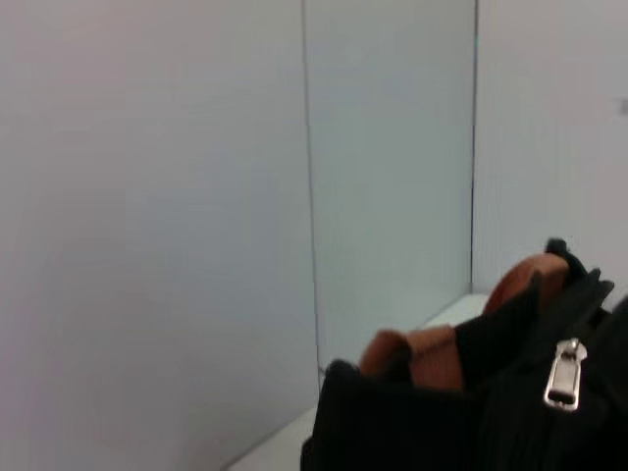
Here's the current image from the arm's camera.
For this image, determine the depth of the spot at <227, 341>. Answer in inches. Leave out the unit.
21.2

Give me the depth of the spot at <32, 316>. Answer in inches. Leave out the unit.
15.7

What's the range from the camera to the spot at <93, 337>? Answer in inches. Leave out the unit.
17.1

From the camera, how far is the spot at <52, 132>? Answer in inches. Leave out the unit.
15.5

